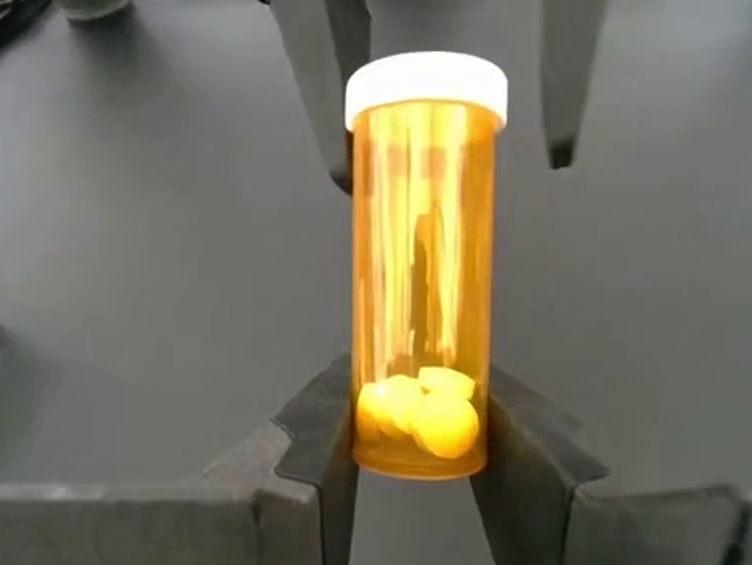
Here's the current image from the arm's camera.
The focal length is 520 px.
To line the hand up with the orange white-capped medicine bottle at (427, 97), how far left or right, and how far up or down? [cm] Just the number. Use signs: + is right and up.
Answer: (0.0, 5.7)
